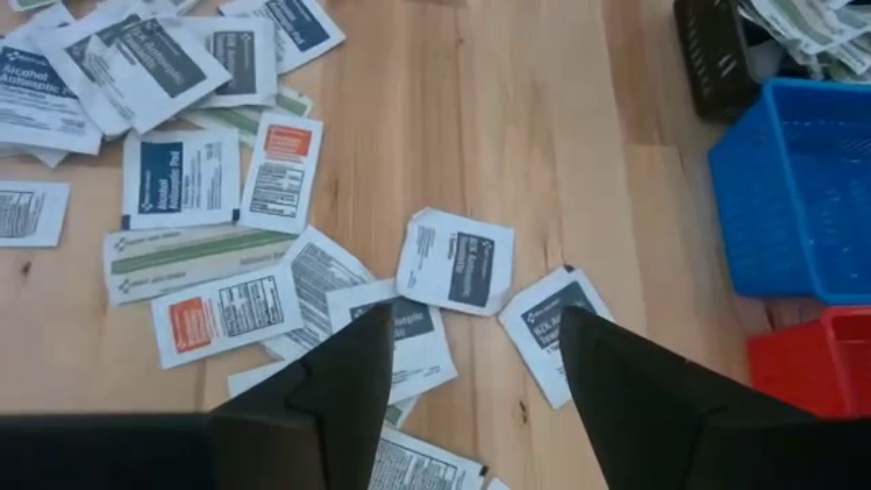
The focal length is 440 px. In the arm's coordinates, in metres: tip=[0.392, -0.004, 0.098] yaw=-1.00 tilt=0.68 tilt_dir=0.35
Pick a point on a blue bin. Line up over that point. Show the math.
Blue bin: pixel (821, 185)
Spot straight below the gripper: (419, 349)
Offset right in the picture: about 0.255 m
Offset up in the picture: about 0.104 m
Picture right, in the arm's axes = (cos(yaw), sin(yaw)) = (cos(-1.00), sin(-1.00)) = (0.540, -0.841)
Picture up, in the arm's axes = (-sin(yaw), cos(yaw)) = (0.841, 0.540)
Move = offset right * picture right + offset up * picture up = 0.255 * (0.540, -0.841) + 0.104 * (0.841, 0.540) = (0.225, -0.158) m
Goal = tip + move = (0.392, -0.004) + (0.225, -0.158) = (0.617, -0.162) m
Distance to move = sqrt(0.225^2 + (-0.158)^2) = 0.275 m
Lined up already (within 0.02 m)? 0.275 >= 0.02, so no
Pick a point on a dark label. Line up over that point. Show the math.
Dark label: pixel (472, 247)
Spot straight below the gripper: (419, 349)
Offset right in the picture: about 0.027 m
Offset up in the picture: about 0.052 m
Picture right, in the arm's axes = (cos(yaw), sin(yaw)) = (cos(-1.00), sin(-1.00)) = (0.540, -0.841)
Picture up, in the arm's axes = (-sin(yaw), cos(yaw)) = (0.841, 0.540)
Move = offset right * picture right + offset up * picture up = 0.027 * (0.540, -0.841) + 0.052 * (0.841, 0.540) = (0.058, 0.005) m
Goal = tip + move = (0.392, -0.004) + (0.058, 0.005) = (0.450, 0.001) m
Distance to move = sqrt(0.058^2 + 0.005^2) = 0.058 m
Lined up already (within 0.02 m)? 0.058 >= 0.02, so no
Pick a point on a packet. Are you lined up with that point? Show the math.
Packet: pixel (183, 170)
Spot straight below the gripper: (419, 349)
Offset right in the picture: about -0.116 m
Offset up in the picture: about 0.082 m
Picture right, in the arm's axes = (cos(yaw), sin(yaw)) = (cos(-1.00), sin(-1.00)) = (0.540, -0.841)
Picture up, in the arm's axes = (-sin(yaw), cos(yaw)) = (0.841, 0.540)
Move = offset right * picture right + offset up * picture up = -0.116 * (0.540, -0.841) + 0.082 * (0.841, 0.540) = (0.006, 0.142) m
Goal = tip + move = (0.392, -0.004) + (0.006, 0.142) = (0.398, 0.138) m
Distance to move = sqrt(0.006^2 + 0.142^2) = 0.142 m
Lined up (within 0.02 m)? 0.142 >= 0.02, so no
